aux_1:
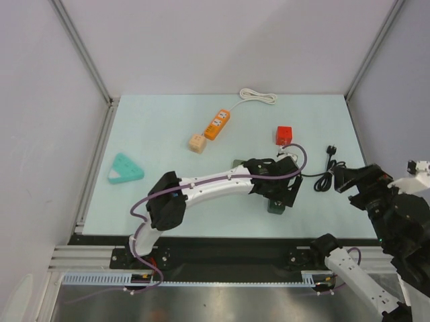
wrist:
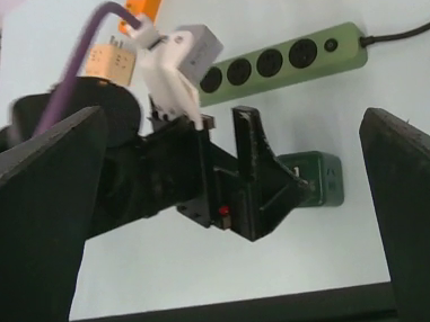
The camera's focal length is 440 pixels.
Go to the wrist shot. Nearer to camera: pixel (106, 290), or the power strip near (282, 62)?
power strip near (282, 62)
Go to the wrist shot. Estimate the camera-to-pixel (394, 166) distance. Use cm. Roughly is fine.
12
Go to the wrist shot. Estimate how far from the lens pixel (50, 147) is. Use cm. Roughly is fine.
12
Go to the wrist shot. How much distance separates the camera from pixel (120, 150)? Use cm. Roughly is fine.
27
